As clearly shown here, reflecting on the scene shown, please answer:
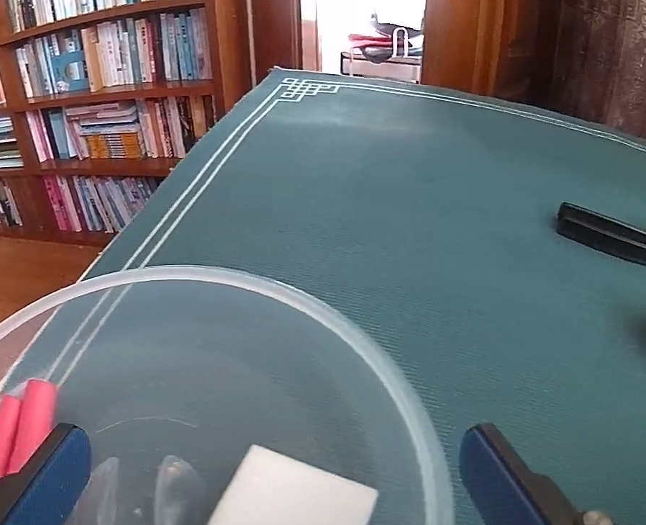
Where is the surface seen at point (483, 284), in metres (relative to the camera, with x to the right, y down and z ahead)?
(0.097, 0.012, 0.254)

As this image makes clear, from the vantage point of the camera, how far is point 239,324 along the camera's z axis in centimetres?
20.1

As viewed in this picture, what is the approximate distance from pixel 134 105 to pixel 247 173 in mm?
1056

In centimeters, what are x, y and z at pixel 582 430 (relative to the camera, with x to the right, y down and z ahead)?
(12.9, 7.7, 17.8)

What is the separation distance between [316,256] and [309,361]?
0.319ft

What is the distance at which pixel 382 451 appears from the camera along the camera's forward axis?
5.96 inches

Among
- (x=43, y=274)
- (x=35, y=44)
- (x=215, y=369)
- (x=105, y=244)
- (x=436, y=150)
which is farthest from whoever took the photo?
(x=105, y=244)

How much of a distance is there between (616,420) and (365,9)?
3025mm

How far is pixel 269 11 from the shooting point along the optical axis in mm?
1122

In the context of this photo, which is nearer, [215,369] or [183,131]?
[215,369]

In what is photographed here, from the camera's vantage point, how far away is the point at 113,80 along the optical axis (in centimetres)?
114.6

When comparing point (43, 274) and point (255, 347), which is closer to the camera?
point (255, 347)

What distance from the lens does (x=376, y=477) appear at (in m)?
0.15

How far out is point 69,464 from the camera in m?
0.09

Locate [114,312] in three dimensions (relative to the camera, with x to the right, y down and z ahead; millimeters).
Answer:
(-103, 24, 202)

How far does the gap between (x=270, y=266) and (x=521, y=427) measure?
167mm

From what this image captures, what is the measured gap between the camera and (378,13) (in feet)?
8.60

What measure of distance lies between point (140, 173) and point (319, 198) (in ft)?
3.76

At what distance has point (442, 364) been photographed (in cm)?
20.9

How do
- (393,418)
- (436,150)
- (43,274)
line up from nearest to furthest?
(393,418)
(436,150)
(43,274)

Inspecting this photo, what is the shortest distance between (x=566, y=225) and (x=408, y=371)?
0.599 ft

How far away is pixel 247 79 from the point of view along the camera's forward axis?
1.22 metres

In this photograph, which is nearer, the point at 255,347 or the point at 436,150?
the point at 255,347
